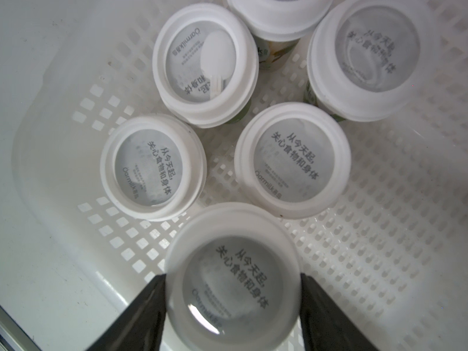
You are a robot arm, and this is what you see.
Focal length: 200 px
If the camera were level and pointing due north, would the yogurt cup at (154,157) be toward the east or west?
west
If I flick the yogurt cup sideways toward whichever left-or-right border of the image is closest, does it go right or left?
left
